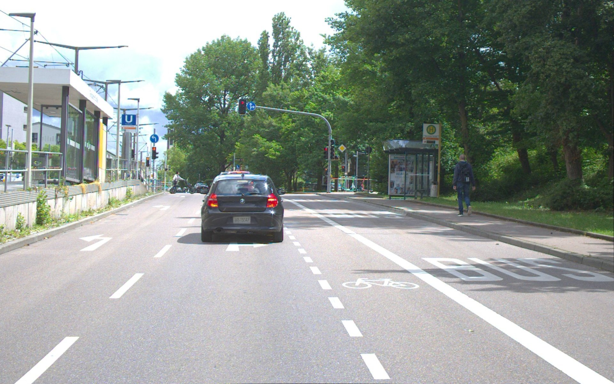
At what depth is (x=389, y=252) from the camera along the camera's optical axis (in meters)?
20.1

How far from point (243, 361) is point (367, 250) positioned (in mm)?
12225

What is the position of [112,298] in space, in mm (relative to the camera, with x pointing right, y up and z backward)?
(-2258, -1287, -12873)

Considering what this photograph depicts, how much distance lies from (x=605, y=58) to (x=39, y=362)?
1134 inches

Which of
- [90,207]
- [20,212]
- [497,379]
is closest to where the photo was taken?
[497,379]

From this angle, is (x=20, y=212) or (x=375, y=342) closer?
(x=375, y=342)

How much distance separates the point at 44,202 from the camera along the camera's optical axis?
25247 millimetres

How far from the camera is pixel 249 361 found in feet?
28.3

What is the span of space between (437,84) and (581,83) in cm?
1408

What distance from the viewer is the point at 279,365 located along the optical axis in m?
8.56

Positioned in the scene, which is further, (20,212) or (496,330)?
(20,212)

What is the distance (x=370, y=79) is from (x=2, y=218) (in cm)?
4015

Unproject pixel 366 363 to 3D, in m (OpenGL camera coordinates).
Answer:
(0.49, -1.38, -8.68)

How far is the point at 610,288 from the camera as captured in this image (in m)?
14.4

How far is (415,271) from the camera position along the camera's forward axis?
54.6 feet

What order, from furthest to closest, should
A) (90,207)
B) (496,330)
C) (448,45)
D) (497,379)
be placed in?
(448,45) > (90,207) > (496,330) > (497,379)

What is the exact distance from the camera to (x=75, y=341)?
381 inches

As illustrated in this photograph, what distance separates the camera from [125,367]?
27.8 feet

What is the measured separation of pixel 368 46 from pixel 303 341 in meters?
38.1

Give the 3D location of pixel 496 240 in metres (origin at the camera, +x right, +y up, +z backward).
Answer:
(4.28, -1.17, -24.50)

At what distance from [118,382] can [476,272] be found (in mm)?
9744

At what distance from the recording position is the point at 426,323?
10989mm

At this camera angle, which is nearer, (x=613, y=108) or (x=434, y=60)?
(x=613, y=108)
